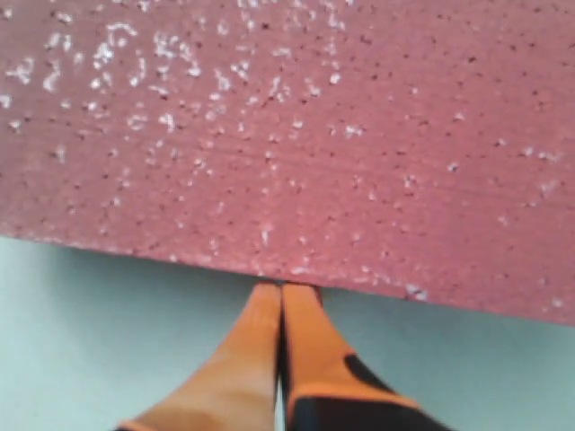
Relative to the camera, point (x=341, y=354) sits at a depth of 82 mm.
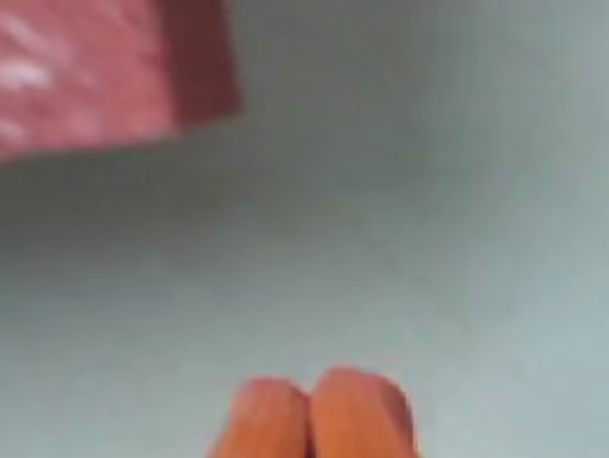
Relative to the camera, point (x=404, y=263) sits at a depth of 201 mm.
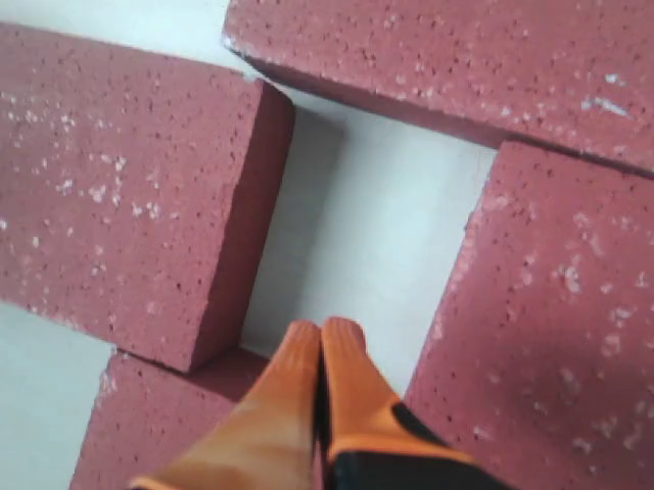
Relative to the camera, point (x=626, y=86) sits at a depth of 153 mm.
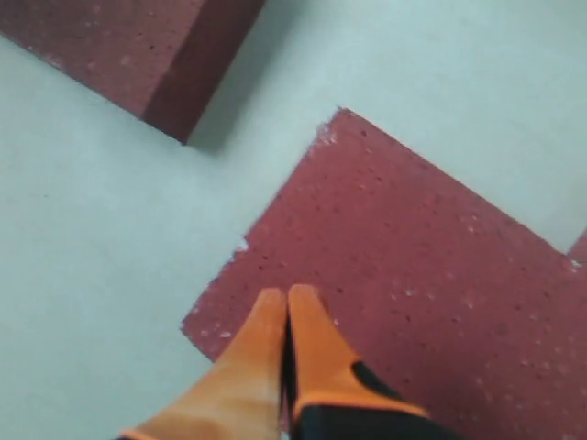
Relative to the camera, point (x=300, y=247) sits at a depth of 186 mm.
